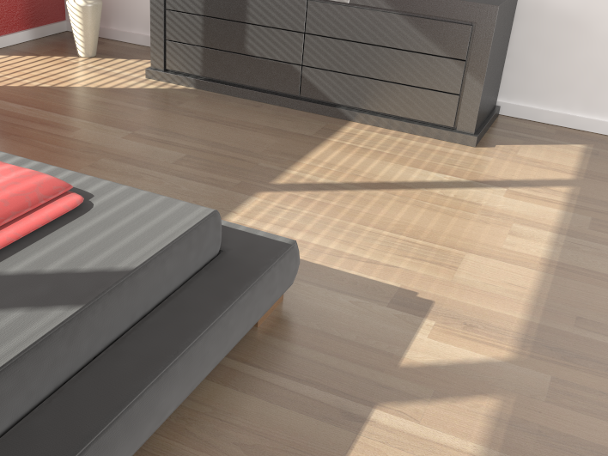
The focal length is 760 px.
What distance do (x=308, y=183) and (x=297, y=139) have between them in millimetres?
475

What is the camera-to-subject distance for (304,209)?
106 inches

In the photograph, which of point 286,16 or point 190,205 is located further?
point 286,16

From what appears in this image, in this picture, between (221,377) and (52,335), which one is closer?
(52,335)

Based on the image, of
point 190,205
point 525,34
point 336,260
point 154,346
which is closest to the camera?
point 154,346

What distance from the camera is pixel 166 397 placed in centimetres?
154

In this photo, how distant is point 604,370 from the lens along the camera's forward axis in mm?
1973

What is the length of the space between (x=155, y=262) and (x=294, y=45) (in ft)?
7.04

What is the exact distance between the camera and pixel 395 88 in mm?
3478

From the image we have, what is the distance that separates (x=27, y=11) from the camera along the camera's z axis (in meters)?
4.43

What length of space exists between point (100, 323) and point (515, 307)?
124cm

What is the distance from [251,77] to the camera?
375cm

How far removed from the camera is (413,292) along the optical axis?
2244 millimetres

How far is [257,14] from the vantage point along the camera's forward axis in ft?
11.8

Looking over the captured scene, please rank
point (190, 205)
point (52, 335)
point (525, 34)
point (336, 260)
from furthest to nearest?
1. point (525, 34)
2. point (336, 260)
3. point (190, 205)
4. point (52, 335)

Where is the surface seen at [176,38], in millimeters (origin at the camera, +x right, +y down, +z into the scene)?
(-642, -954, 3835)

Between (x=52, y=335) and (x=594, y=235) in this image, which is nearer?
(x=52, y=335)

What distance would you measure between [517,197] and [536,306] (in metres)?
0.81

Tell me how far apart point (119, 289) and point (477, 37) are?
221 centimetres

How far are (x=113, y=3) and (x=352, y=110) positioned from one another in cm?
186

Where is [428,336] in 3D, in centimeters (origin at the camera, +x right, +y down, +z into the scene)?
(33, 29, 205)

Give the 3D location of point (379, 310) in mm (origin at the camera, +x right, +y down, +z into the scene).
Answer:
(210, 231, 2139)

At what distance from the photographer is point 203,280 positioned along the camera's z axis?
6.05 ft
